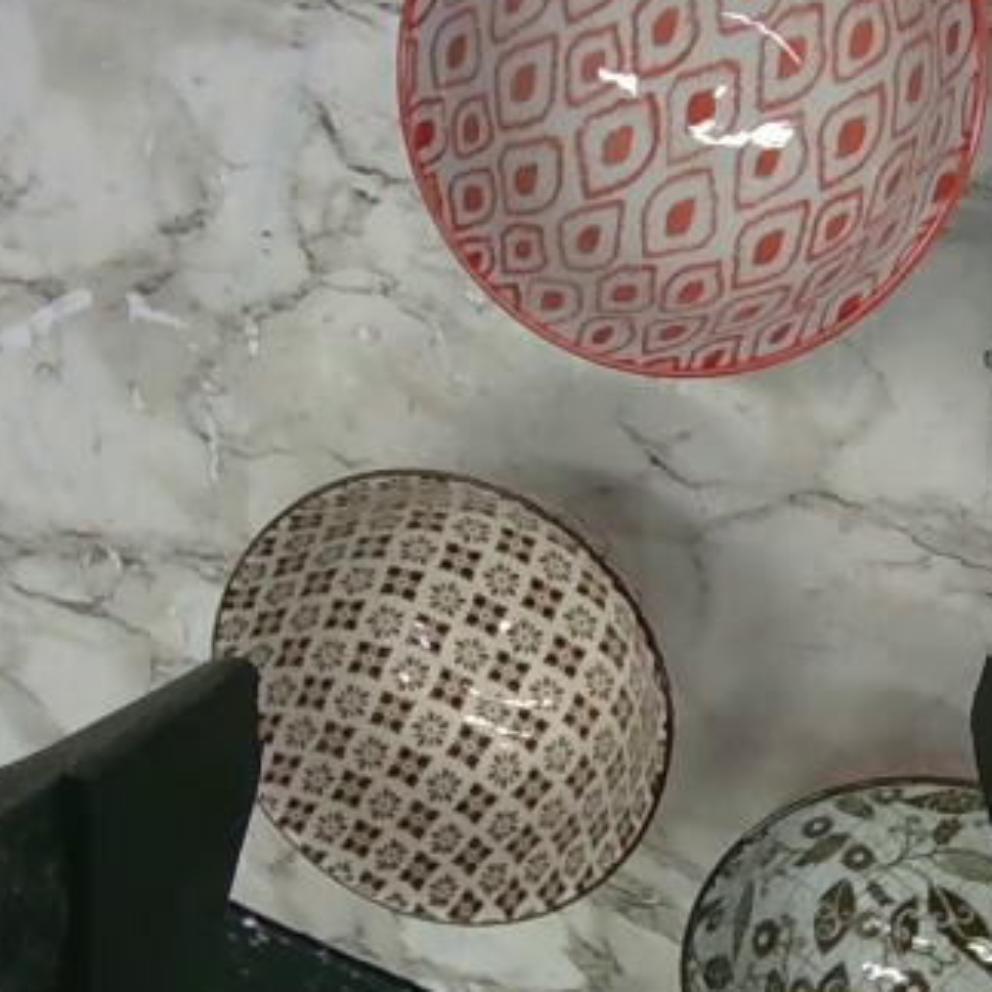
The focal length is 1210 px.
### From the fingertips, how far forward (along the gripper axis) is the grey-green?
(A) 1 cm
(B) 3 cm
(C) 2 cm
(B)

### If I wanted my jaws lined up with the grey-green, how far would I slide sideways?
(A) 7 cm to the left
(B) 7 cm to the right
(B)

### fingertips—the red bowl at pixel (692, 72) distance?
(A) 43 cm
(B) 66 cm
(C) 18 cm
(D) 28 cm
(C)

